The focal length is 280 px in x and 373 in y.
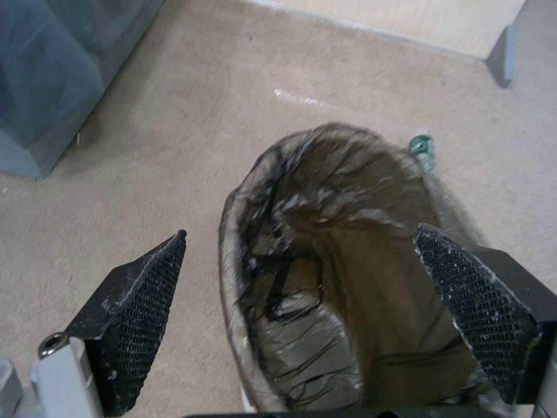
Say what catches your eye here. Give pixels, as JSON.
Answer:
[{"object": "trash bin", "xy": [325, 273]}]

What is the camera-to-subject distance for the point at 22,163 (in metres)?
0.483

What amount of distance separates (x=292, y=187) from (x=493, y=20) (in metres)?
1.115

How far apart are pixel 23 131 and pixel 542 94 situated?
1.433 meters

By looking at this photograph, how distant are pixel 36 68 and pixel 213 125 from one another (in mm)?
317

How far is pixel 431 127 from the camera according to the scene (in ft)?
2.503

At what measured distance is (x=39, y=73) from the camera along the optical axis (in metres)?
0.383

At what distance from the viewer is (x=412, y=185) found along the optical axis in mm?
299

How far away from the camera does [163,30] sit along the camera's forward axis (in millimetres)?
783

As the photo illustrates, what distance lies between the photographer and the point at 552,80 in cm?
104.5

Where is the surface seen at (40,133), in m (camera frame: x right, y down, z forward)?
(-0.358, -0.092, 0.424)

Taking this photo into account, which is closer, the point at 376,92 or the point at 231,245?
the point at 231,245

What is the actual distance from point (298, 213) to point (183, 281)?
23.3 centimetres

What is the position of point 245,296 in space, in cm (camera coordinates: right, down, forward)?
(-2.2, 4.4, 20.1)

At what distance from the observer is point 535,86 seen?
39.22 inches

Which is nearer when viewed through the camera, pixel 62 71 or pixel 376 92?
pixel 62 71

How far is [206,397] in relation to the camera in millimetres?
386

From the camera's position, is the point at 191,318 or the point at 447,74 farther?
the point at 447,74
